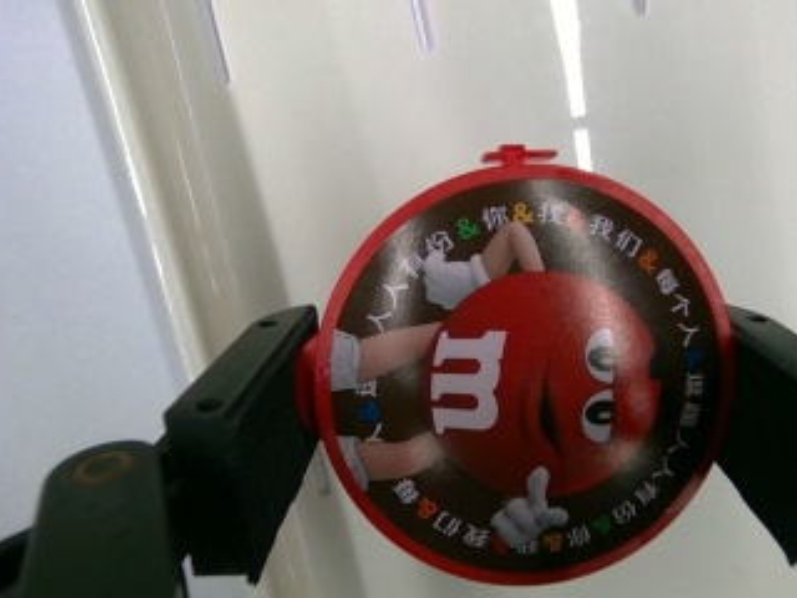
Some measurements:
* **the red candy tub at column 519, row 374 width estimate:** 0.061 m
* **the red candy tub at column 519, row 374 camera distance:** 0.077 m
